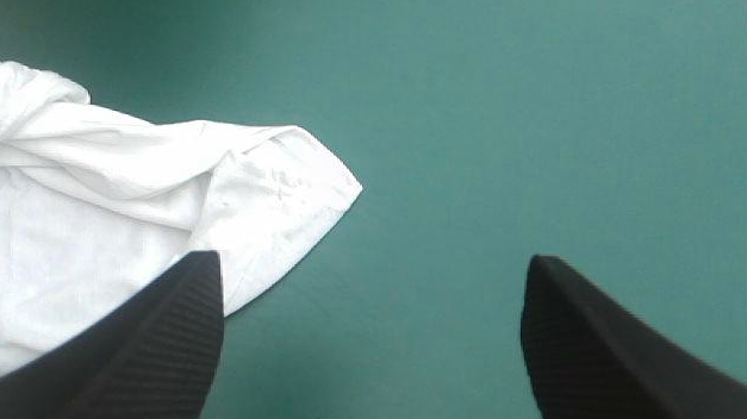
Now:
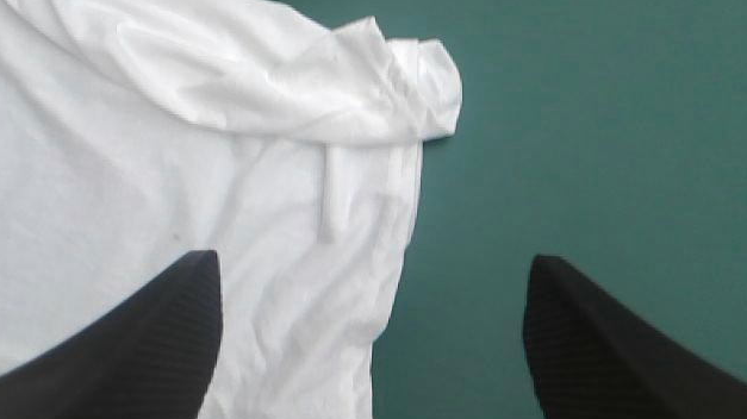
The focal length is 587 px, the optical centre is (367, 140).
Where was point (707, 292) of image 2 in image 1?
hidden
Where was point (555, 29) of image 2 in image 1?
[480, 92]
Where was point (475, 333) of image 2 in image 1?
[416, 377]
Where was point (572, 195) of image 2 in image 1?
[500, 242]
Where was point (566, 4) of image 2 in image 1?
[488, 70]
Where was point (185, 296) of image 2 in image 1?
on the gripper
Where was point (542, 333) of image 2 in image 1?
on the gripper
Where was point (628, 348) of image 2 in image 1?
on the gripper
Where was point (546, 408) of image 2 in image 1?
on the gripper
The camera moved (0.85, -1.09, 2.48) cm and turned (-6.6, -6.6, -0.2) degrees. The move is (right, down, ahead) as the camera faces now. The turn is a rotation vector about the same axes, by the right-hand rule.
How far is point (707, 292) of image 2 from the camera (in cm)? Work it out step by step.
Match in image 1: hidden, so can't triangulate
Estimated depth ≈ 37.8 cm
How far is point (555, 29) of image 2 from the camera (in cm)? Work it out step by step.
Match in image 1: (480, 92)
Lens distortion: small
Without the rotation = (480, 92) rotated by (6.6, 6.6, 0.2) degrees = (555, 21)
Shift in y = 21 - 29 = -8 px, too small to triangulate
Estimated depth ≈ 42.1 cm
